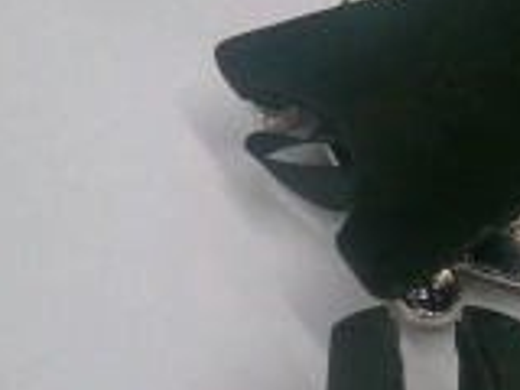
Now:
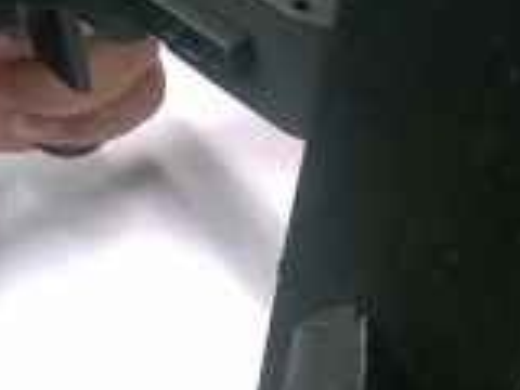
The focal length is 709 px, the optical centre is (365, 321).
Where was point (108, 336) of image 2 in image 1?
[22, 15]
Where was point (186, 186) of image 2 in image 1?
out of view
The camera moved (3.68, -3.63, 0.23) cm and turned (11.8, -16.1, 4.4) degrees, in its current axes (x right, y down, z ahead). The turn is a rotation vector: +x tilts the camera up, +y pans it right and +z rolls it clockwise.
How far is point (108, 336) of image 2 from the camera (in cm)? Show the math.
Same point in image 1: (22, 15)
Lens distortion: small
With the camera's turn undone = (22, 15) rotated by (-11.8, 16.1, -4.4) degrees = (242, 211)
Shift in x = 242 - 108 = 134 px
Pixels from centre = 242 - 365 = -123 px
Depth = (focal length * move right - pixels from centre * move ahead) / shift = (709 * 3.68 - (-123) * 0.23) / 134 = (2609.12 - (-28.29)) / 134 = 2637.41 / 134 = 19.7 cm
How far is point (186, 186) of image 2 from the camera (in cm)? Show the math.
Same point in image 1: out of view, so can't triangulate
Depth by eye ≈ 23.4 cm
